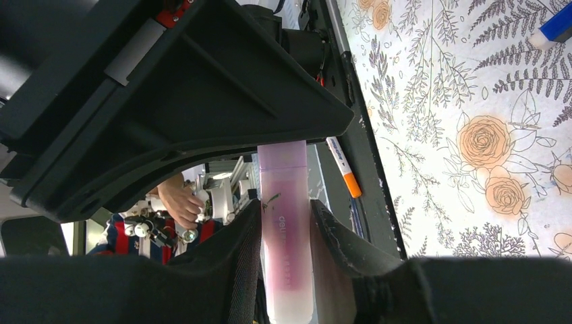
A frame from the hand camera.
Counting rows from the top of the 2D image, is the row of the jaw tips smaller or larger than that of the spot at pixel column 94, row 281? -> smaller
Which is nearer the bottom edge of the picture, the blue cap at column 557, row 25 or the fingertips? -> the fingertips
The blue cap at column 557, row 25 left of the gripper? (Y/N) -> N
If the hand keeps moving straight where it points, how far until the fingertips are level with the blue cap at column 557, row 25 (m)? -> about 0.081 m
